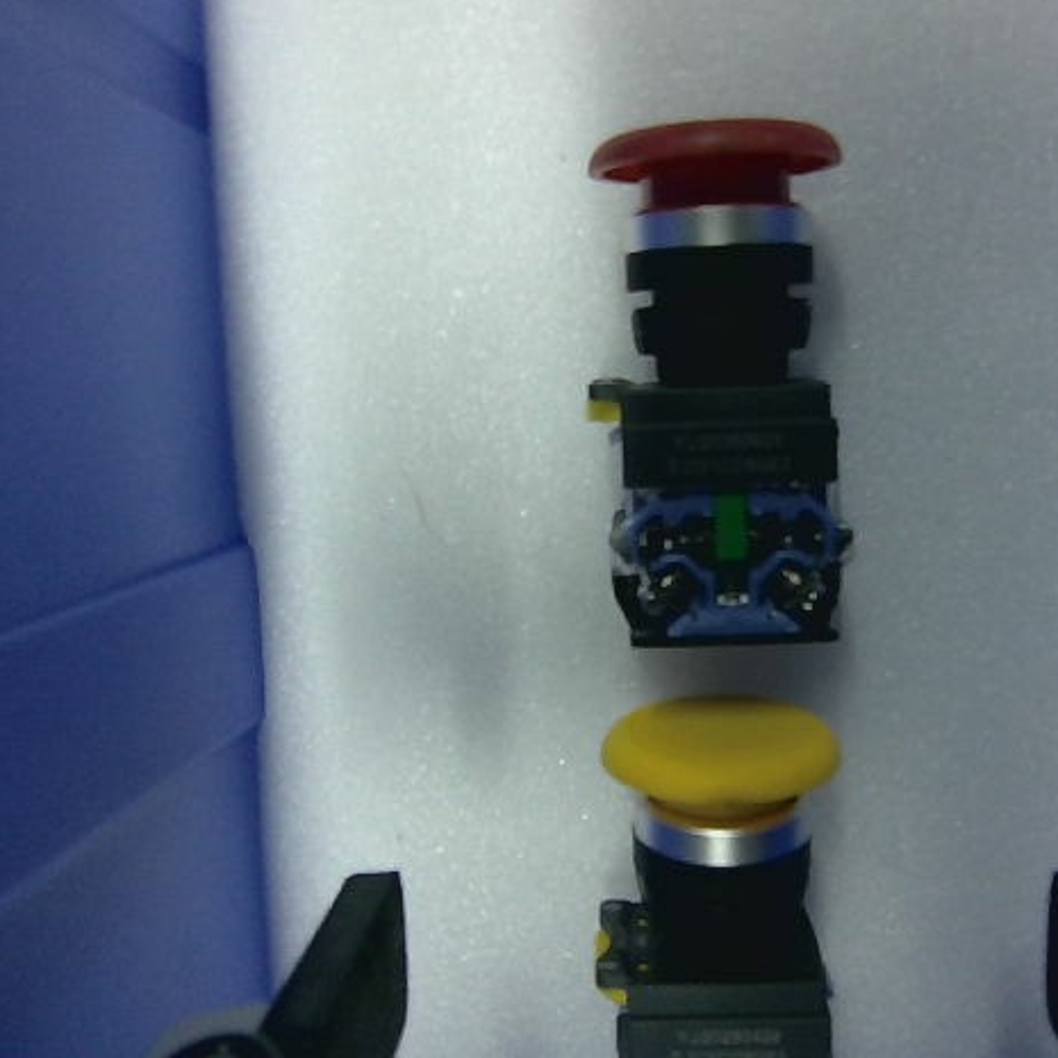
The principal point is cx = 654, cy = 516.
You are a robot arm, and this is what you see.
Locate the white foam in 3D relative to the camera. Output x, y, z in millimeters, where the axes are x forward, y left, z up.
[186, 40, 37]
